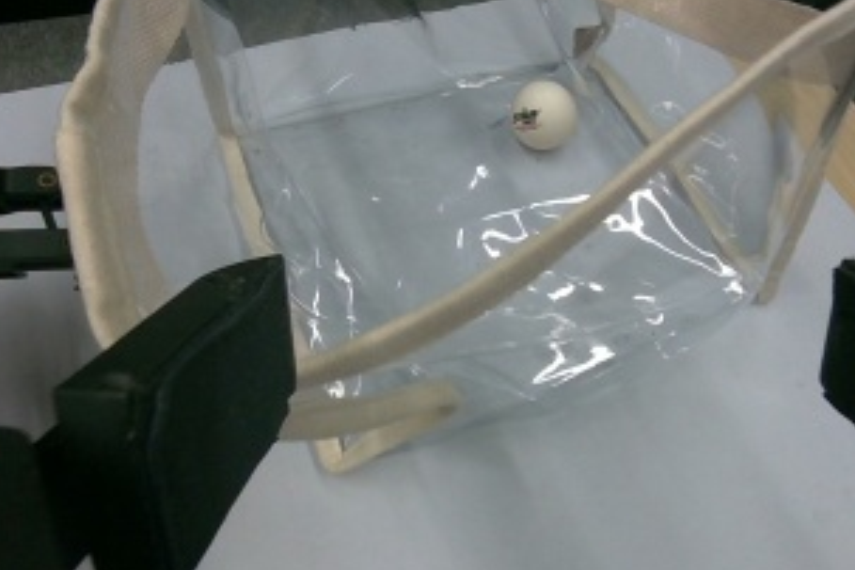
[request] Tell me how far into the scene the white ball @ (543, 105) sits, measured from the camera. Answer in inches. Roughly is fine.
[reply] about 15 in
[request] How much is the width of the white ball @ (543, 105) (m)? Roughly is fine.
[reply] about 0.04 m
